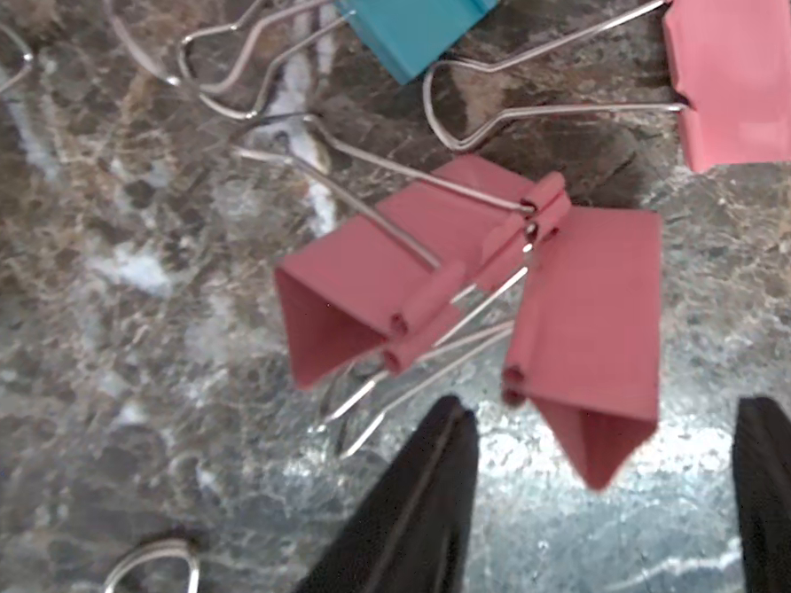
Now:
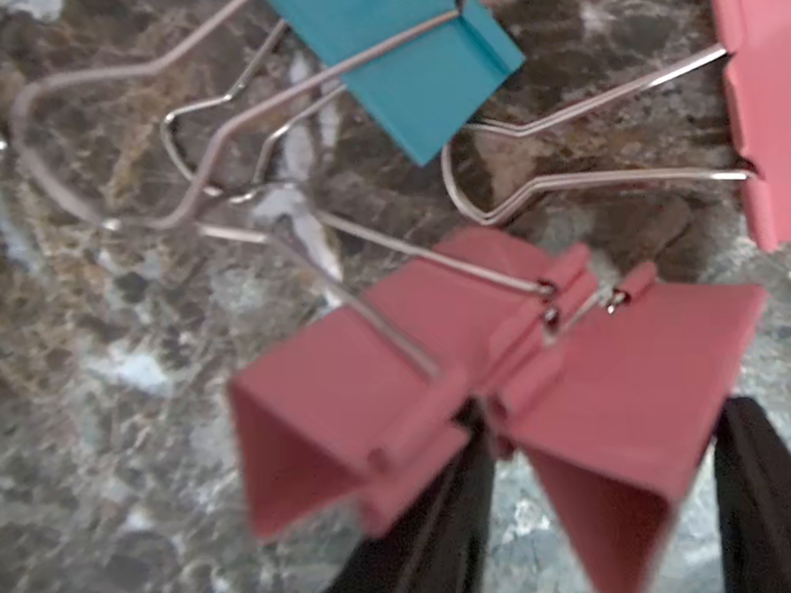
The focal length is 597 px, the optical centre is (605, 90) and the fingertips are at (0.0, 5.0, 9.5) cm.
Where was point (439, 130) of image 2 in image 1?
[424, 55]
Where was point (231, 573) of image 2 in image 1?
[216, 466]
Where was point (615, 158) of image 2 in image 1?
[573, 93]
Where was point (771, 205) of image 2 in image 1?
[700, 131]
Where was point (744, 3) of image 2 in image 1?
out of view
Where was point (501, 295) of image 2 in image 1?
[488, 211]
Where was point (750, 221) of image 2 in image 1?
[685, 148]
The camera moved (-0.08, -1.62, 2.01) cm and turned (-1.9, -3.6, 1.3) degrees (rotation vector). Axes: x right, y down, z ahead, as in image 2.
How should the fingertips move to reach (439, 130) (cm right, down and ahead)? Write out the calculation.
In image 1: (424, 55)
Lens distortion: small
Corrected for the turn = (424, 55) rotated by (1.9, 3.6, -1.3) degrees = (463, 39)
Disparity in y = 39 − 130 = -91 px
Pixels from centre = 39 − 90 = -51 px
Depth = (focal length × move down − pixels from centre × move ahead) / disparity = (597 × (-1.62) − (-51) × 2.01) / (-91) = (-967.14 − (-102.51)) / (-91) = -864.63 / (-91) = 9.5 cm
Right of the camera = (x − centre x) × depth / focal length = (439 − 605) × 9.5 / 597 = -2.6 cm
Down from the camera = (y − centre y) × depth / focal length = (130 − 90) × 9.5 / 597 = 0.6 cm
From the fingertips = (right, down, depth) − fingertips = (-2.6, 0.6, 9.5) − (0.0, 5.0, 9.5) = (-2.6, -4.4, 0.0) cm
If I closed now, would that point be between the fingertips? no
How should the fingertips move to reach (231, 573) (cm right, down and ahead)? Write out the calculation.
In image 1: (216, 466)
Lens distortion: small
Corrected for the turn = (216, 466) rotated by (1.9, 3.6, -1.3) degrees = (282, 434)
Disparity in y = 434 − 573 = -139 px
Pixels from centre = 434 − 90 = 344 px
Depth = (focal length × move down − pixels from centre × move ahead) / disparity = (597 × (-1.62) − 344 × 2.01) / (-139) = (-967.14 − 691.44) / (-139) = -1658.58 / (-139) = 11.9 cm
Right of the camera ≈ -7.5 cm
Down from the camera ≈ 9.1 cm
From the fingertips = (right, down, depth) − fingertips = (-7.5, 9.1, 11.9) − (0.0, 5.0, 9.5) = (-7.5, 4.1, 2.4) cm
If I closed now, would that point be between the fingertips? no
